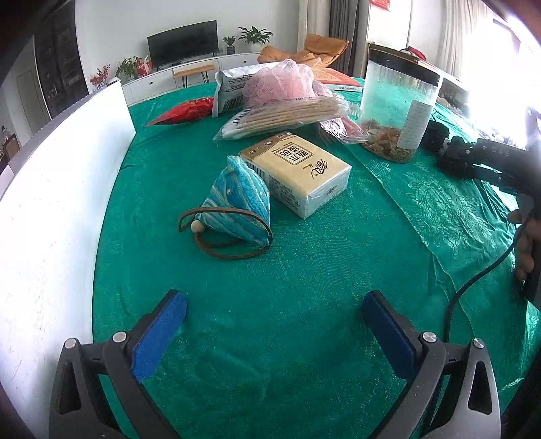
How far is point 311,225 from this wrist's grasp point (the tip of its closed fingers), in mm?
48

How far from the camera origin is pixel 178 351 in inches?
3.53

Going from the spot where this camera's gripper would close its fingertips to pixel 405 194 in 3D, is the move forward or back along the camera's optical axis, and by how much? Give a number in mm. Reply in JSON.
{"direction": "forward", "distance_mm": 33}

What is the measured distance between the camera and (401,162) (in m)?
0.192

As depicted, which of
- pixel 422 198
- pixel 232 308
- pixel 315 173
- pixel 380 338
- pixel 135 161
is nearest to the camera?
pixel 380 338

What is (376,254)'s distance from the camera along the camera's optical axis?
4.96 inches

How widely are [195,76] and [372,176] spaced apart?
2.662 m

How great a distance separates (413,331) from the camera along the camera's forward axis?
65mm

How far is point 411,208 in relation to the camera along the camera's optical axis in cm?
15.3

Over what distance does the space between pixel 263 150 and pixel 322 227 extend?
73mm

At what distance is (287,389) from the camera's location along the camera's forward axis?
81mm

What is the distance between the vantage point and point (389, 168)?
18.5cm

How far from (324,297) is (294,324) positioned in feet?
0.076

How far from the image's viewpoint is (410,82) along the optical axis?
121 mm

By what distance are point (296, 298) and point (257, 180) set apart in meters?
0.070

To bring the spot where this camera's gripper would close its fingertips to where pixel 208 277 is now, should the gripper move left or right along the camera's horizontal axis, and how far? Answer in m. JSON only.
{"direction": "left", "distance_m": 0.038}

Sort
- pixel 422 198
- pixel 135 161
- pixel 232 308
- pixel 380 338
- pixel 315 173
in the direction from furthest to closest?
pixel 135 161 > pixel 422 198 > pixel 315 173 > pixel 232 308 > pixel 380 338

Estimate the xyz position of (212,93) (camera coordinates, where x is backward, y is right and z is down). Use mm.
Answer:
(-333, -121, -276)

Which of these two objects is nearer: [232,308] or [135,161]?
[232,308]

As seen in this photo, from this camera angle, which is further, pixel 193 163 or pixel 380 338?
pixel 193 163

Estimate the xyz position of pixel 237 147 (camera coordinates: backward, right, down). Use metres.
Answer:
(-0.199, -0.037, -0.086)

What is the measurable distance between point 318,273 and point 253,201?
2.20 inches

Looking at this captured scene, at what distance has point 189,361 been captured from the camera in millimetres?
87

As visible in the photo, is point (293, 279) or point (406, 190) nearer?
point (293, 279)

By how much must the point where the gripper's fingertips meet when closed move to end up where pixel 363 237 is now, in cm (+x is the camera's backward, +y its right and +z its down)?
(-0.4, 6.2, -3.1)

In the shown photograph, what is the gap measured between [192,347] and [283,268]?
0.228 feet

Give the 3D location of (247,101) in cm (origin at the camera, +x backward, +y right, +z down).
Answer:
(-22.9, -3.4, -16.8)
